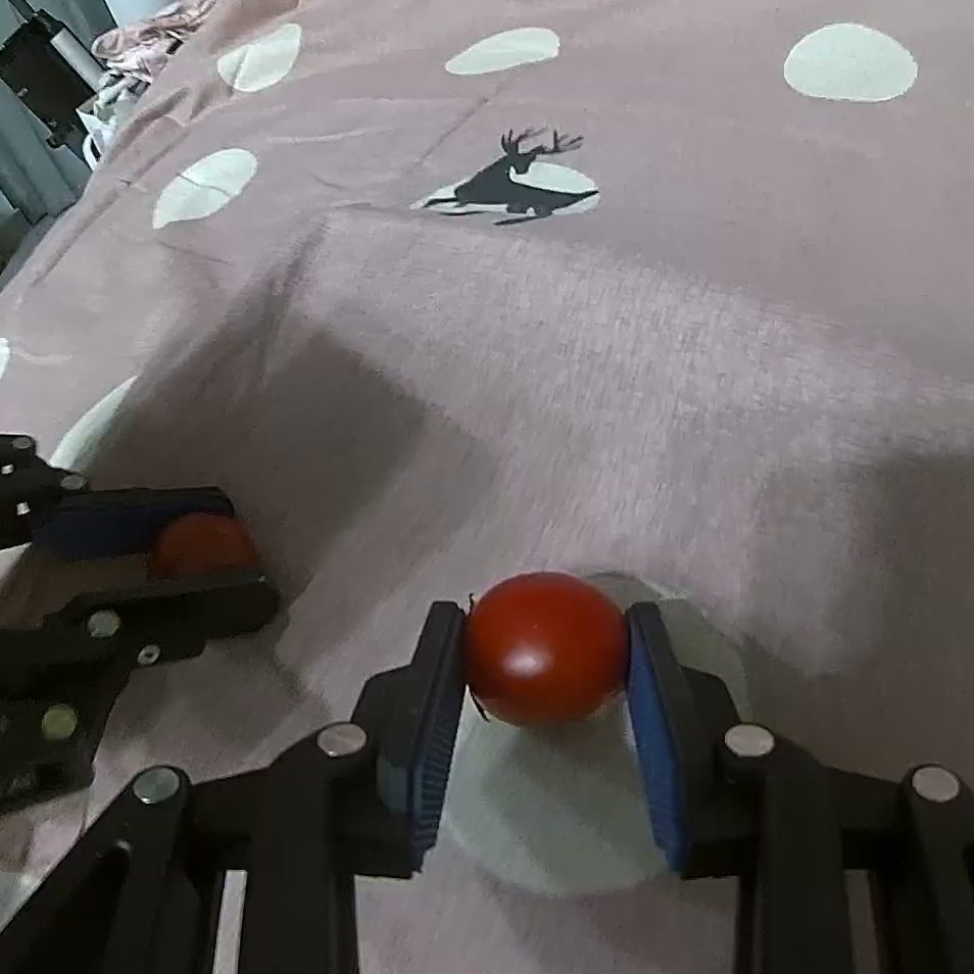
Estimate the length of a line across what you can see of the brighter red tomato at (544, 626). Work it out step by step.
Physical size ≈ 2.7 cm
Opposite edges: (542, 573), (550, 722)
Apparent size = √((550 − 542)² + (722 − 573)²) = 149 px
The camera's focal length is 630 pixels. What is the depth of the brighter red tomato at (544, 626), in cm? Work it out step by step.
Depth = focal length × physical size ÷ apparent size = 630 × 2.7 ÷ 149 = 11.4 cm
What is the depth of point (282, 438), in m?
0.170
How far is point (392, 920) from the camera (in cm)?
10.4
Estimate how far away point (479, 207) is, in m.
0.212
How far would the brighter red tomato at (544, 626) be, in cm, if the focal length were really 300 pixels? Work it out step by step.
Depth = focal length × physical size ÷ apparent size = 300 × 2.7 ÷ 149 = 5.4 cm
